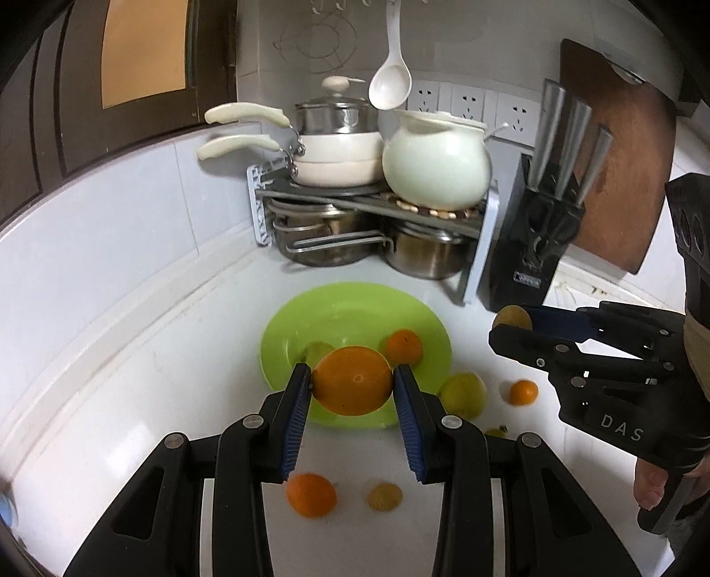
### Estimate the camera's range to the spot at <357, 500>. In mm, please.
191mm.

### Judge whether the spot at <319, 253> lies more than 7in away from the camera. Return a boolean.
True

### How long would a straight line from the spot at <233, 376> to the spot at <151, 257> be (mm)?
235mm.

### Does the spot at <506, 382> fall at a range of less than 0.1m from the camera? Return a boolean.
False

